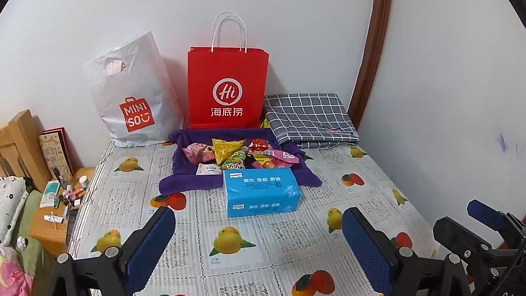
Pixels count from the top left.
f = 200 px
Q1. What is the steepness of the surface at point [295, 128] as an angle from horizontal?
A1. 8°

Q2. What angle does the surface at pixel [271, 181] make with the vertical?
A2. 88°

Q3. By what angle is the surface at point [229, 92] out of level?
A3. 88°

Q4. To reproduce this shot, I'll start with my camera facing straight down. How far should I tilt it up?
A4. 56°

